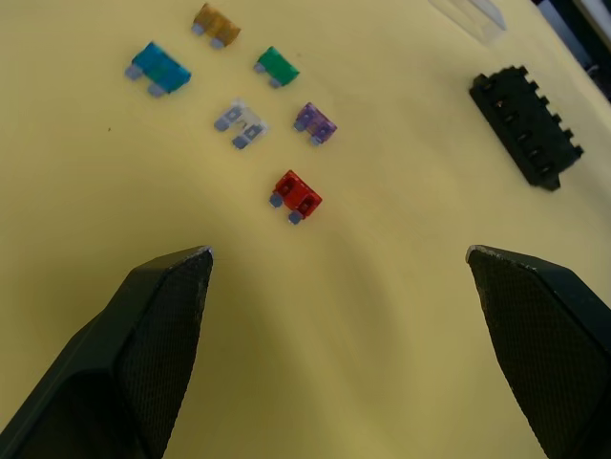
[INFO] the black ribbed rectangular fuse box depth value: 10.9in
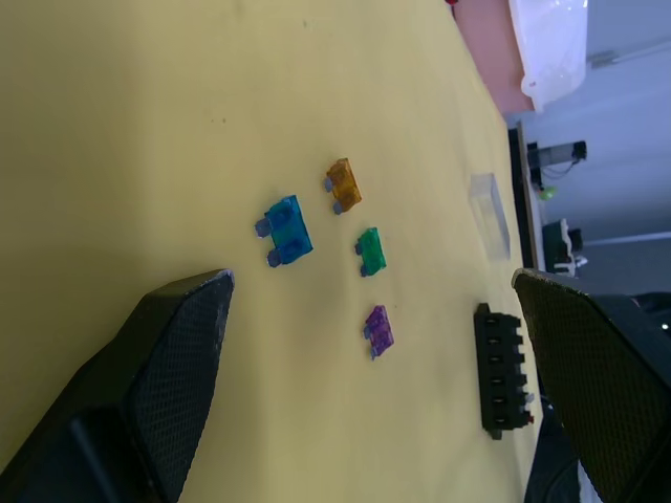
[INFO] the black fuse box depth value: 12.4in
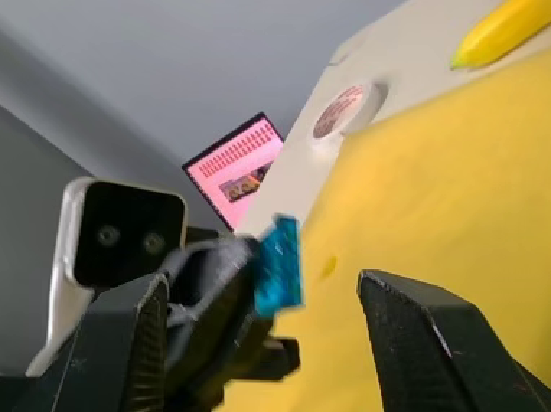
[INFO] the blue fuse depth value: 4.7in
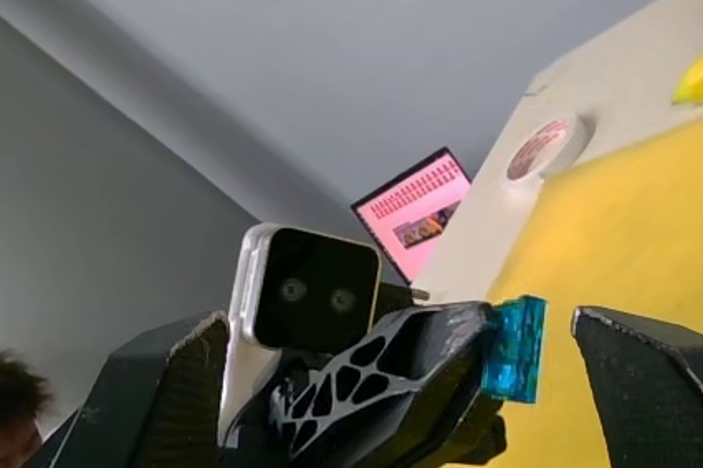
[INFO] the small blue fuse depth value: 4.4in
